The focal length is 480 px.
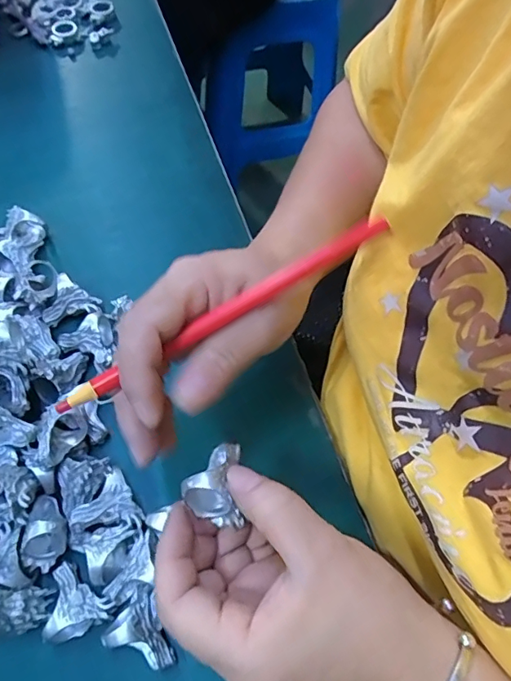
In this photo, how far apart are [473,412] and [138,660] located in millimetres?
215

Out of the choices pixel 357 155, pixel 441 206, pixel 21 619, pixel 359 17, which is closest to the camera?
pixel 441 206

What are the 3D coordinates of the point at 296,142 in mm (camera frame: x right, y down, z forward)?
(100, -479, 1173)

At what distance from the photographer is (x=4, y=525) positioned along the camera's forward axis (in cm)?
26.2

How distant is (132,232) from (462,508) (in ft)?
1.030

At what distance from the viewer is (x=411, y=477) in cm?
21.8

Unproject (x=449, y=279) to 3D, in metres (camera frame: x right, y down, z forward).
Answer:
(0.082, -0.026, 0.205)

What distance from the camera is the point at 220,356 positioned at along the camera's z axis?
0.214 meters

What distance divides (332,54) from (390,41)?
95.3 cm

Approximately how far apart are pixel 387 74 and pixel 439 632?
0.884 feet

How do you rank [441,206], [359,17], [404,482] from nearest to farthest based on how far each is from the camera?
[441,206], [404,482], [359,17]

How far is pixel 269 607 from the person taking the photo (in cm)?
18.7

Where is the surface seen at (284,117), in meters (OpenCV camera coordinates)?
(0.086, -0.661, 1.441)

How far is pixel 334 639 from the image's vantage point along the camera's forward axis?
0.175 meters

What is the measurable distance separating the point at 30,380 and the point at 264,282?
0.589ft

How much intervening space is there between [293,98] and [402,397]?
4.713 feet

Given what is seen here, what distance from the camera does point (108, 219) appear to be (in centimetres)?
40.5

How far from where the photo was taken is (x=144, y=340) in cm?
20.0

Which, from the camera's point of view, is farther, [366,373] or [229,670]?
[366,373]

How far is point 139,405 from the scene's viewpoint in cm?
20.0

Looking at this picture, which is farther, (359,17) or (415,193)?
(359,17)

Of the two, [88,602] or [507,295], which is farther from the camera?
[88,602]

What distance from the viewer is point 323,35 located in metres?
1.025
